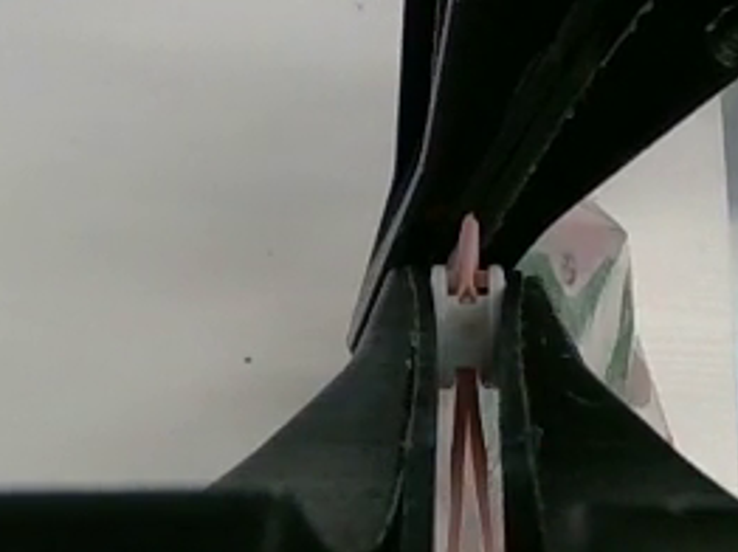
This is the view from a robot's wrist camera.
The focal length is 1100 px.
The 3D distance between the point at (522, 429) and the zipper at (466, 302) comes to 4.0 centimetres.
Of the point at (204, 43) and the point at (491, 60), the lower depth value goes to the point at (491, 60).
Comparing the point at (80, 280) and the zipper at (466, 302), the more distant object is the point at (80, 280).
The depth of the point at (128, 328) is 49.4 centimetres.
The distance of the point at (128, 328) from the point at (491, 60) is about 38.5 centimetres.
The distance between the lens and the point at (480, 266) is 15.0 centimetres.
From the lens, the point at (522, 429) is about 9.3 centimetres away.
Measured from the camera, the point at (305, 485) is 8.2 centimetres away.
